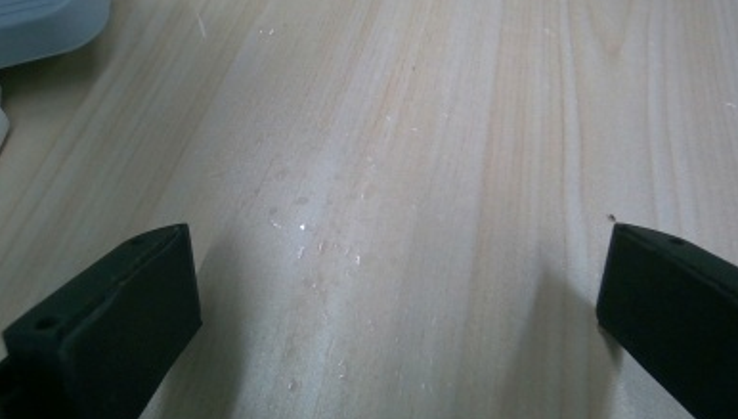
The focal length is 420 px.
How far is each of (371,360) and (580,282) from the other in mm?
54

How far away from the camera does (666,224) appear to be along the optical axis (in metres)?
0.110

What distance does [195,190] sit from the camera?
110mm

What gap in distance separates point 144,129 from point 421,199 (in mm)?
83

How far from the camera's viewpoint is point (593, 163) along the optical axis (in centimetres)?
11.9

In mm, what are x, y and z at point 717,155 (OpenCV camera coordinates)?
(100, -15, 121)

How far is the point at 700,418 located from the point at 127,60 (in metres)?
0.166

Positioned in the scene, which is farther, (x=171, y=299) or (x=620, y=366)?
(x=620, y=366)

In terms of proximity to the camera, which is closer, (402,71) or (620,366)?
(620,366)

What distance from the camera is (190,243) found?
7.9 centimetres

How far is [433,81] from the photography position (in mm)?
131

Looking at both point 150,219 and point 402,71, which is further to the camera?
point 402,71

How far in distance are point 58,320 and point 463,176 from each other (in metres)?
0.094

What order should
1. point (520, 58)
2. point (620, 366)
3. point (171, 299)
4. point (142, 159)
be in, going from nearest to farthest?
point (171, 299), point (620, 366), point (142, 159), point (520, 58)

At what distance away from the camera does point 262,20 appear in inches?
5.55

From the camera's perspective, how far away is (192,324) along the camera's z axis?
0.085 m

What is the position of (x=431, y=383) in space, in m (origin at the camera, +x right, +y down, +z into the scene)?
(0.014, 0.038, 0.091)

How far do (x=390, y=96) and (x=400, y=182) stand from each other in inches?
1.20

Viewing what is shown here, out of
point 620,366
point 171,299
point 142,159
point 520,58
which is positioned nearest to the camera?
point 171,299

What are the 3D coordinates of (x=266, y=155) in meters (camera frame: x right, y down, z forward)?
(-0.029, -0.015, 0.116)

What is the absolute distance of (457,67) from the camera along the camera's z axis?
134 mm

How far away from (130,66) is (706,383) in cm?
16.0

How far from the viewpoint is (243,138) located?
11.8 centimetres
